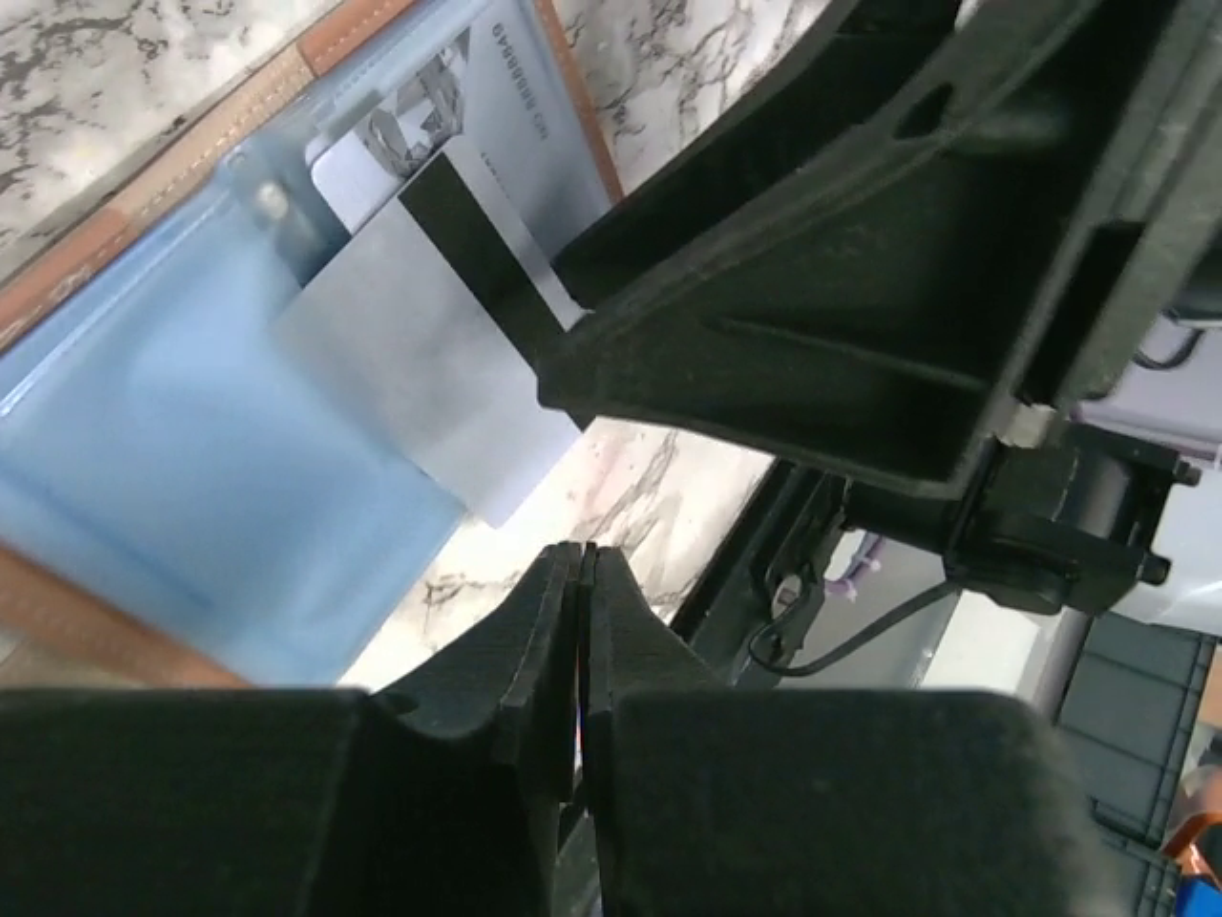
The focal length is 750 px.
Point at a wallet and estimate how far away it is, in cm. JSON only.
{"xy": [222, 514], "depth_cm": 13.7}
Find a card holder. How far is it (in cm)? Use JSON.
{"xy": [184, 476], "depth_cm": 12.9}
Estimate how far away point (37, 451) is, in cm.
11.2
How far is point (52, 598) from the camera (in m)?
0.121
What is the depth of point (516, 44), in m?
0.151
